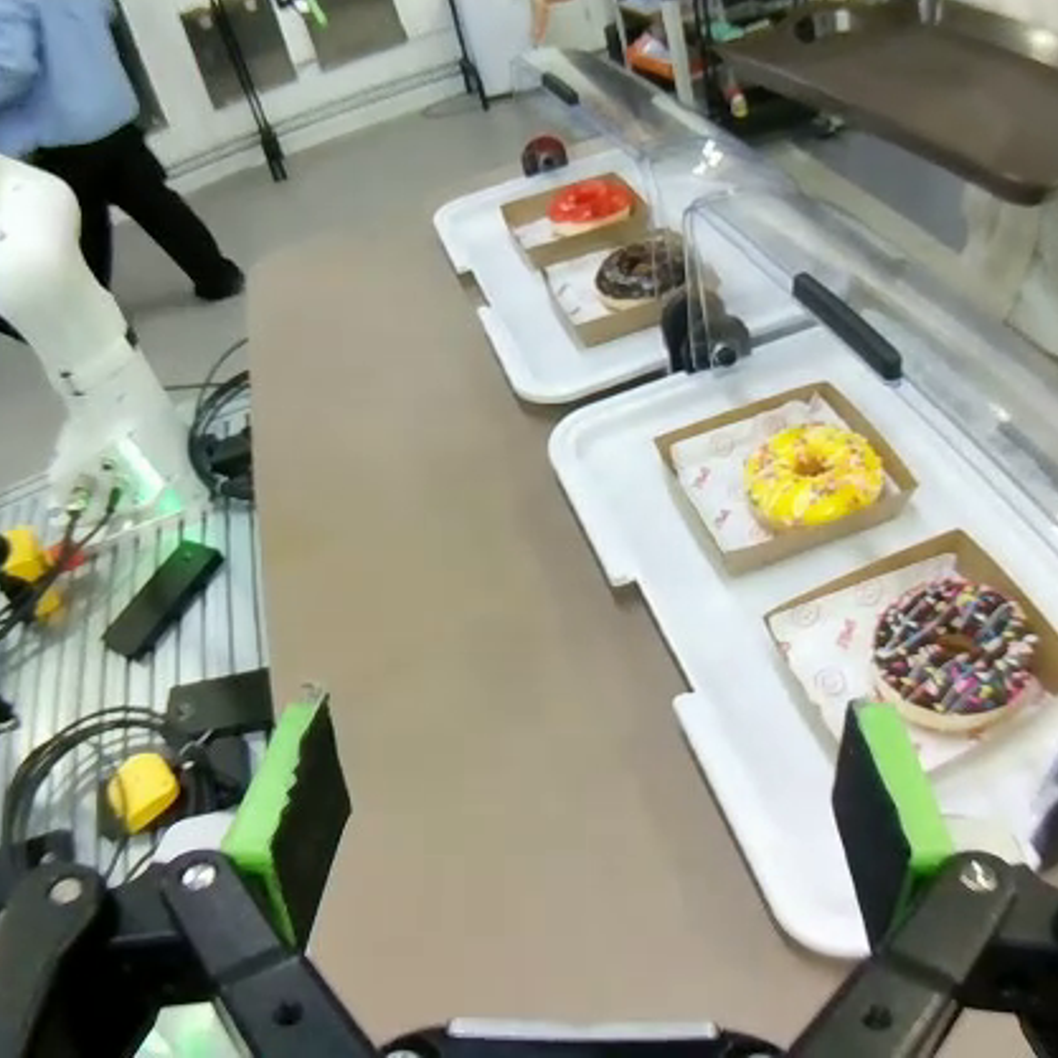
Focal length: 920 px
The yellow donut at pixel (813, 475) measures 0.09 meters across.
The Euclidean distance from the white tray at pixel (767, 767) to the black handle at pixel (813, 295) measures 0.25 meters.
